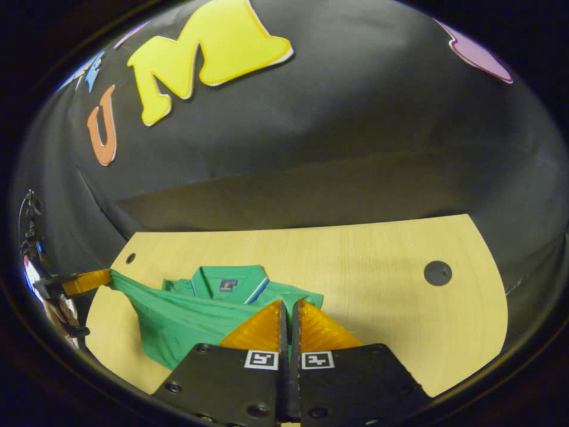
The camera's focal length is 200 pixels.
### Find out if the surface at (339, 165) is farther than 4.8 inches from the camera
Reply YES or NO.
YES

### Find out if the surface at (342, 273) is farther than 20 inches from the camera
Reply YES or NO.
NO

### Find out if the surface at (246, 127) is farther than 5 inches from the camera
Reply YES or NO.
YES

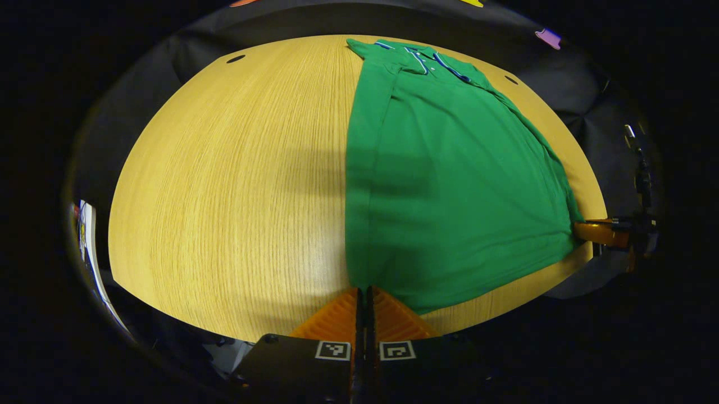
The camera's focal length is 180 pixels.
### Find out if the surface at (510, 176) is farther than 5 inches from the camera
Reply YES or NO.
YES

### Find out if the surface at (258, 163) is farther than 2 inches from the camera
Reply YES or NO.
YES

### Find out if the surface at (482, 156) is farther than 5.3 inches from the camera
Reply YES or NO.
YES

